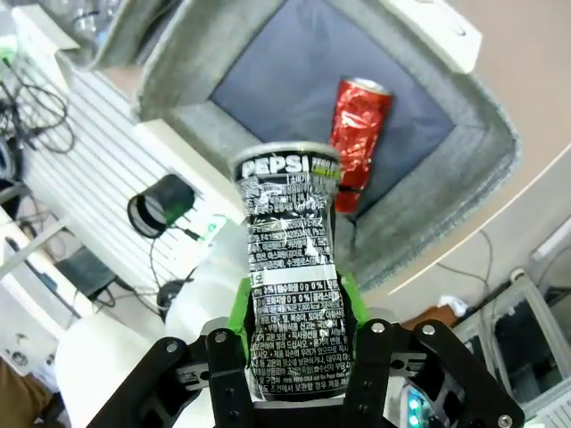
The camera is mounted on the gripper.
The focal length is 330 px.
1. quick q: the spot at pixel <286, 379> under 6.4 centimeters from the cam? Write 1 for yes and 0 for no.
0
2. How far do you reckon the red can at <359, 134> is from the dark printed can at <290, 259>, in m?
Best guess: 0.217 meters.
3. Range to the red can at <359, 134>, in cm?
30.5 centimeters, roughly.
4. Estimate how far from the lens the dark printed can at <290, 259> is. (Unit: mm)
128 millimeters from the camera.
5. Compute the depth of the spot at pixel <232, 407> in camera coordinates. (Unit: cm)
Depth: 7.9 centimeters.
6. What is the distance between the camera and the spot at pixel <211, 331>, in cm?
Its depth is about 10.6 centimeters.
